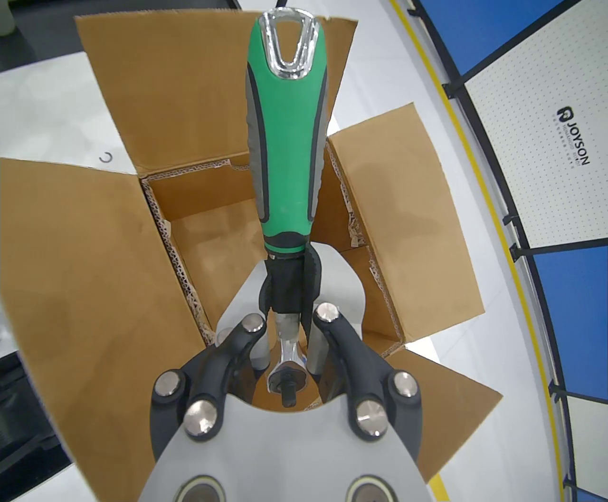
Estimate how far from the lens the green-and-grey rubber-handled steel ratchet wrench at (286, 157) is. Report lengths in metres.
0.084 metres
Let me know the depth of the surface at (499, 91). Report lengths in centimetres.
156.9 centimetres
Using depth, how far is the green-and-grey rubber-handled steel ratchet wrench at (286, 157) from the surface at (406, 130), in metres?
0.290 metres
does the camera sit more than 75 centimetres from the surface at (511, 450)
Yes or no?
yes
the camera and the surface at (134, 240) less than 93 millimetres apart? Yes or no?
no
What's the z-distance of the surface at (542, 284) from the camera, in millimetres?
1815 millimetres
